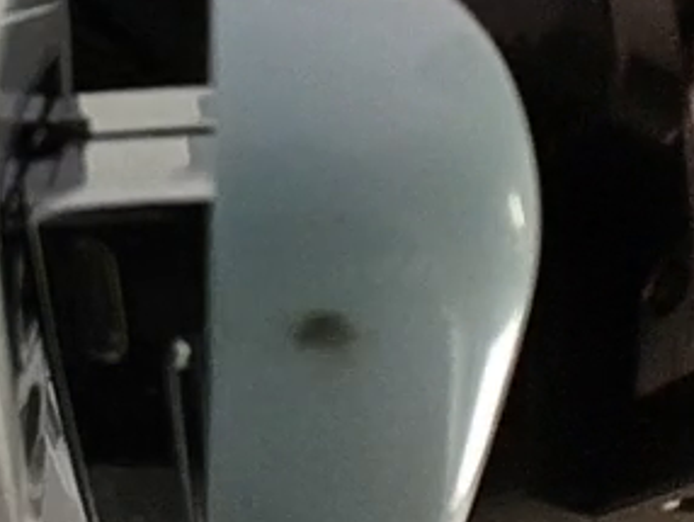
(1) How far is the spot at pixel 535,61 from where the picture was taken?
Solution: Approx. 72 mm
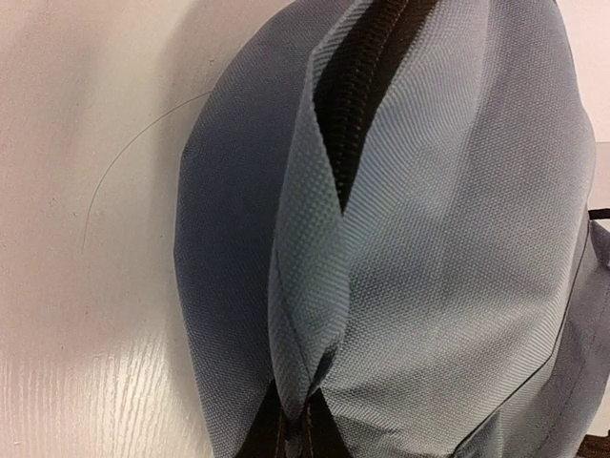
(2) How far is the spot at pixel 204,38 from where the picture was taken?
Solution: Approx. 133 mm
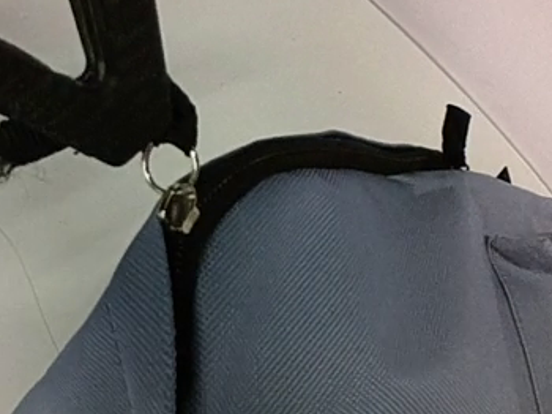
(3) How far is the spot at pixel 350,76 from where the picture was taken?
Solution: Approx. 468 mm
